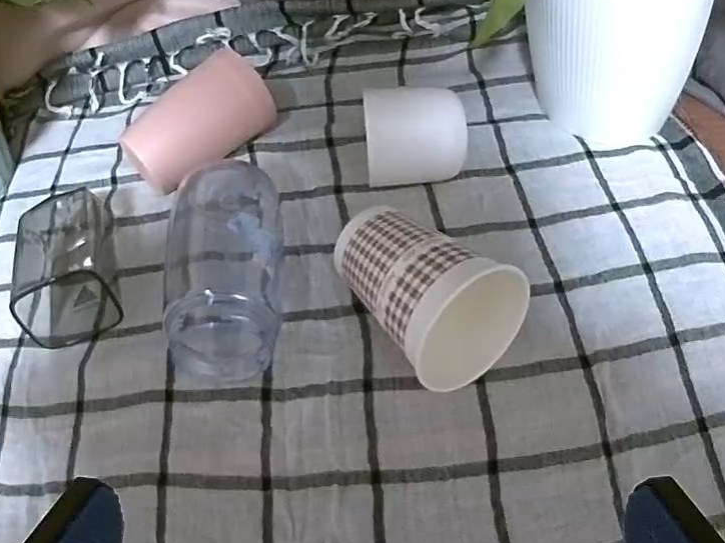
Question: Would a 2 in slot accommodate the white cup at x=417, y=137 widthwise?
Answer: no

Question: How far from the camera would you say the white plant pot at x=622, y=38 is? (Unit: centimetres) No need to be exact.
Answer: 34

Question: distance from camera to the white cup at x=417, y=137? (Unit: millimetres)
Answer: 376

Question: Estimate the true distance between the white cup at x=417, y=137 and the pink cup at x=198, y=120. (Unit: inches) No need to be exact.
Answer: 6

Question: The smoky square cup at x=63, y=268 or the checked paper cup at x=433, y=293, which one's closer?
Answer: checked paper cup

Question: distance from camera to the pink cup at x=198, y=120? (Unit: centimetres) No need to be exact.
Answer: 42

